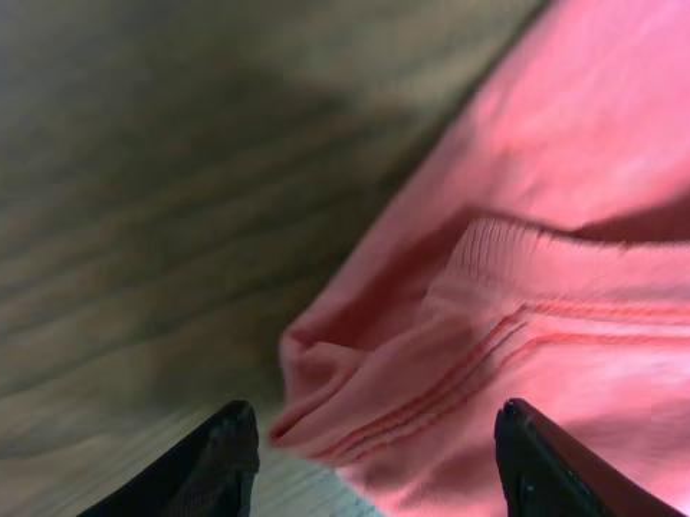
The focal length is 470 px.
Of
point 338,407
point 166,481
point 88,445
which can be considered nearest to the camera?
point 166,481

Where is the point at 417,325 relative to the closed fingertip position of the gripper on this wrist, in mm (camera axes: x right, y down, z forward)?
(12, -18, 17)

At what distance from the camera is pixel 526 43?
118mm

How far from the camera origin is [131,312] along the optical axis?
0.128m

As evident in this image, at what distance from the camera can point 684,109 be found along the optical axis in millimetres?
116

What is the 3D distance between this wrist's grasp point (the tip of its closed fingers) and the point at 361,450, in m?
0.019

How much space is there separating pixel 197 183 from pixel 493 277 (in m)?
0.080

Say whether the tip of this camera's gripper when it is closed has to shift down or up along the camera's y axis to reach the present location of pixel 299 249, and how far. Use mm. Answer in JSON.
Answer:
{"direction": "up", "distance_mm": 36}

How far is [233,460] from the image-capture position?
0.269ft

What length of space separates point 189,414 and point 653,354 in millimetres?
118

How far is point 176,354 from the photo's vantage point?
12.7cm

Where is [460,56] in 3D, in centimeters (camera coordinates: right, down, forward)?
(3.1, -5.3, 12.1)

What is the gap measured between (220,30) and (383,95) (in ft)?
0.151

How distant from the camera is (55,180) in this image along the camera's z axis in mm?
128

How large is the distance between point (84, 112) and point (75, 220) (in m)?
0.029

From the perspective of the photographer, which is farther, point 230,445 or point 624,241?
point 624,241

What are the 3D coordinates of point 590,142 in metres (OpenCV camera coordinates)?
(0.064, -0.030, 0.118)

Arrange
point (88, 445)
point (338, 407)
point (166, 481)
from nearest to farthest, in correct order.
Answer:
point (166, 481), point (338, 407), point (88, 445)

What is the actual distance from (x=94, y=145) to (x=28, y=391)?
68 mm

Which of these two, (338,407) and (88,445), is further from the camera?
(88,445)

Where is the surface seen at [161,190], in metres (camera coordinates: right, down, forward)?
(-0.048, -0.018, 0.126)

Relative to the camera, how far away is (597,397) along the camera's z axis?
109 millimetres

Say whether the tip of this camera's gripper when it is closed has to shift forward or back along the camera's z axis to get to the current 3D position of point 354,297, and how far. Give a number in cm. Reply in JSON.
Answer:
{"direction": "forward", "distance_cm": 2.4}

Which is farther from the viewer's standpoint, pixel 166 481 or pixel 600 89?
pixel 600 89

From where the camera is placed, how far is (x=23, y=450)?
0.130 meters

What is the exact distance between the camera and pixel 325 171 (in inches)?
4.87
